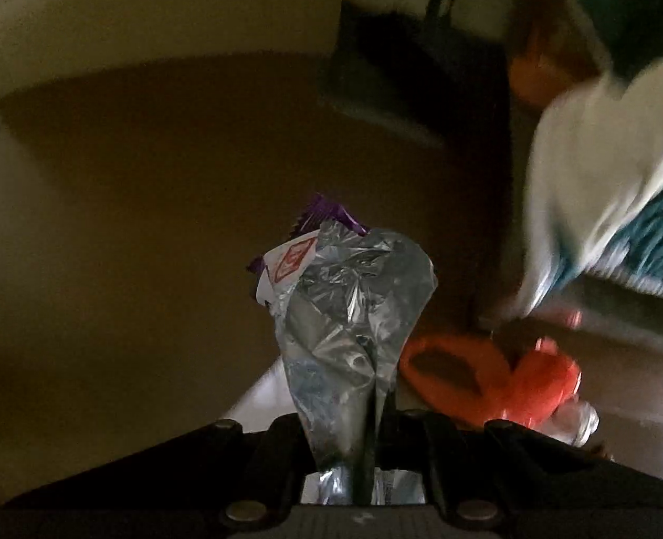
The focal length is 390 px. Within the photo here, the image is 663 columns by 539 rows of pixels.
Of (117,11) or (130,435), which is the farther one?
(117,11)

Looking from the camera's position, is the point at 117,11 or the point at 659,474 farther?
the point at 117,11

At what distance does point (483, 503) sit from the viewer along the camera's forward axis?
2.19 inches

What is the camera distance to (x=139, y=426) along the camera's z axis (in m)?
0.352

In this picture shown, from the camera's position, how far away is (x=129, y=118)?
0.528 metres

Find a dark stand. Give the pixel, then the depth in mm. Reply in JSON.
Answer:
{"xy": [419, 72], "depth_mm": 511}

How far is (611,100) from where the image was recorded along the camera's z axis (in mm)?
129

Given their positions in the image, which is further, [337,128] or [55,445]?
[337,128]

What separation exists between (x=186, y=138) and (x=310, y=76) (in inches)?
8.58

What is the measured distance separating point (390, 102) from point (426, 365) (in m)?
0.379

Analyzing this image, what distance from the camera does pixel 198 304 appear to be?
412mm

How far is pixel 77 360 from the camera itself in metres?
0.375

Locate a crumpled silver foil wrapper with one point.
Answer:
(351,313)

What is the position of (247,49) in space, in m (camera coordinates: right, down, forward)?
(-0.143, -0.363, 0.566)

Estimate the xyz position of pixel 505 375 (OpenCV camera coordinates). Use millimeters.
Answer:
(186, 112, 381)

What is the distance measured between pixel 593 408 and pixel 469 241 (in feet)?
0.867

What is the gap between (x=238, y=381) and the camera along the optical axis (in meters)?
0.380

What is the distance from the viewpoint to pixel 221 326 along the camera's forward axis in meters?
0.404

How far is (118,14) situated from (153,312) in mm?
489
